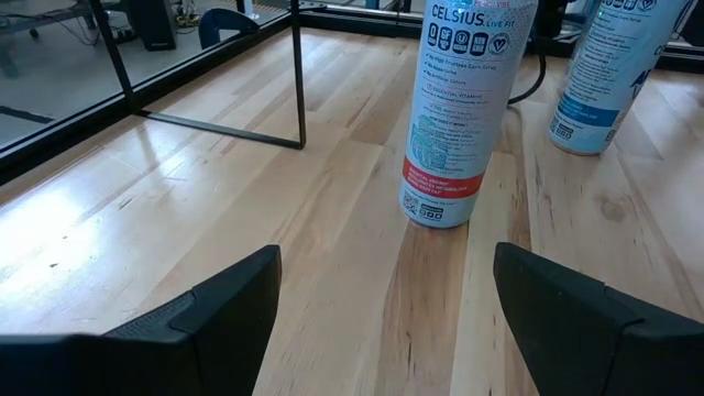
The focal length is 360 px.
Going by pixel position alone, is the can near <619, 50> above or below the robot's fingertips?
above
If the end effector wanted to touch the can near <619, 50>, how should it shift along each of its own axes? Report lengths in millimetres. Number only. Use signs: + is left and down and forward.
[-208, -73, +220]
